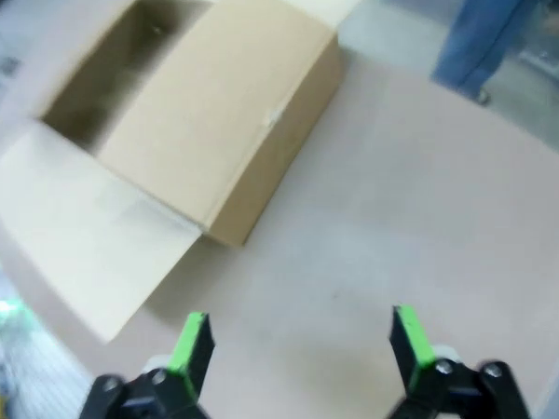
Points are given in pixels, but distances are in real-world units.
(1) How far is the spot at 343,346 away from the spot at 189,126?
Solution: 26.9 centimetres
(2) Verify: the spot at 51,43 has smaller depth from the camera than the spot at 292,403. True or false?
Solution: false
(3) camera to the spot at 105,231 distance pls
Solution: 29.3 centimetres
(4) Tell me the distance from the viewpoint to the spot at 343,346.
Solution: 33.2 centimetres
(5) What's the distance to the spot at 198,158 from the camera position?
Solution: 28.6 centimetres
